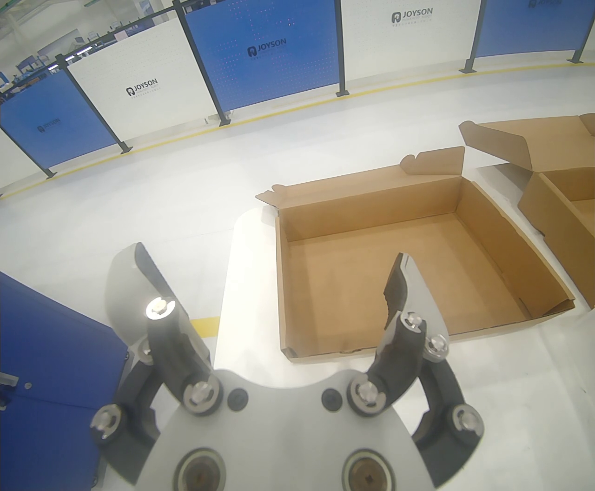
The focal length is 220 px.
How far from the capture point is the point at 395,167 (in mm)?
587

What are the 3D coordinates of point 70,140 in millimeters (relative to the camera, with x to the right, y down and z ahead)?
(-2953, -1422, 2809)

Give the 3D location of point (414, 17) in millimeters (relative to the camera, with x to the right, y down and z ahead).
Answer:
(1257, -2252, 1992)

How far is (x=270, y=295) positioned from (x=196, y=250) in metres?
1.284

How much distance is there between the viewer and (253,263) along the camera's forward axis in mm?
406

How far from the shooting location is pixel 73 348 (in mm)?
823

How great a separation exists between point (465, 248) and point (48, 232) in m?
3.154

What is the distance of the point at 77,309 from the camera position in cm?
134.8

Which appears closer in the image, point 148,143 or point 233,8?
point 233,8

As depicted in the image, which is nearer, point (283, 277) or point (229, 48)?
point (283, 277)

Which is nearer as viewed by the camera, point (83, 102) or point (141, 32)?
point (141, 32)

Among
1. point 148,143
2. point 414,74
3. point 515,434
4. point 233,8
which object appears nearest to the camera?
point 515,434

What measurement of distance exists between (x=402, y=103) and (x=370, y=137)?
715 millimetres

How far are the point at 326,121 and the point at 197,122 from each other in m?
1.777

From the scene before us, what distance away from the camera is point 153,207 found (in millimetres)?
1936

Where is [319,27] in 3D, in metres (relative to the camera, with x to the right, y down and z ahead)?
(0.314, -2.154, 2.075)

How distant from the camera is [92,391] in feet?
2.856

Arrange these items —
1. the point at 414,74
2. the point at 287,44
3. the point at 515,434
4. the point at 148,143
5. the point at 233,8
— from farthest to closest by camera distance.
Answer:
1. the point at 148,143
2. the point at 414,74
3. the point at 287,44
4. the point at 233,8
5. the point at 515,434

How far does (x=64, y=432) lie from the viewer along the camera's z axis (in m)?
0.731

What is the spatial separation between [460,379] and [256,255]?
0.336 metres

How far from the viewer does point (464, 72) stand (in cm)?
236.5

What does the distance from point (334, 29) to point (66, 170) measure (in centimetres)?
399.7

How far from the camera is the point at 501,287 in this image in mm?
287
